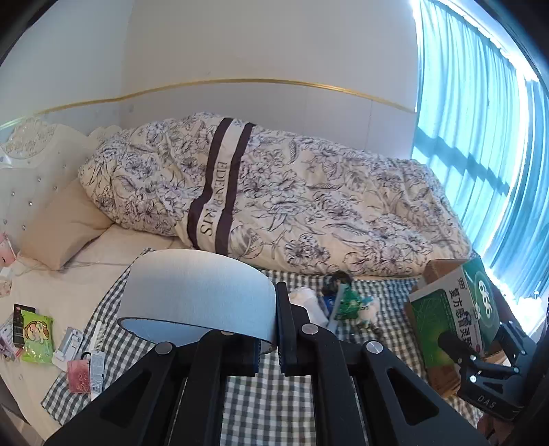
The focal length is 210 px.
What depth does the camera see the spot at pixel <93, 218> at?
59.9 cm.

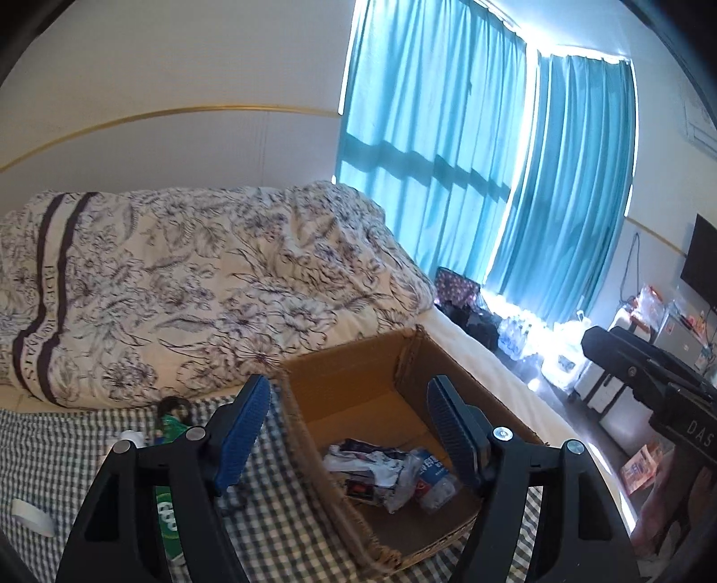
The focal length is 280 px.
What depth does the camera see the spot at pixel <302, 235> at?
64.8 cm.

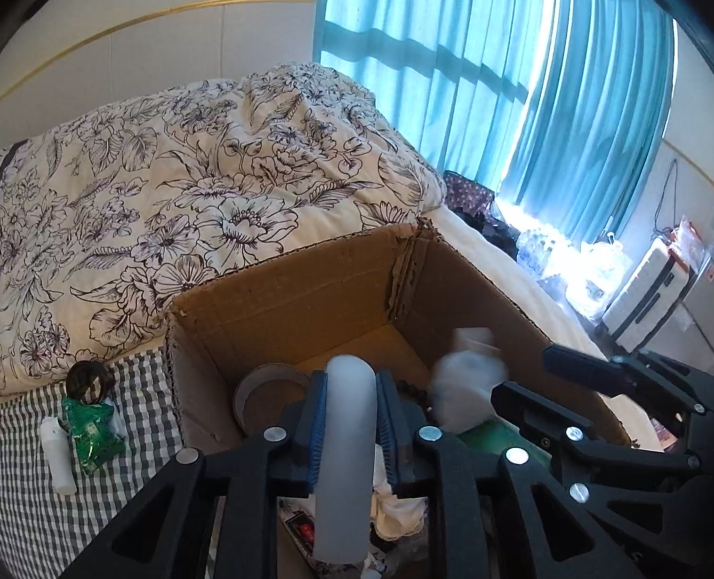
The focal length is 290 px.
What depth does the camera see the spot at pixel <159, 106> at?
39.6 cm.

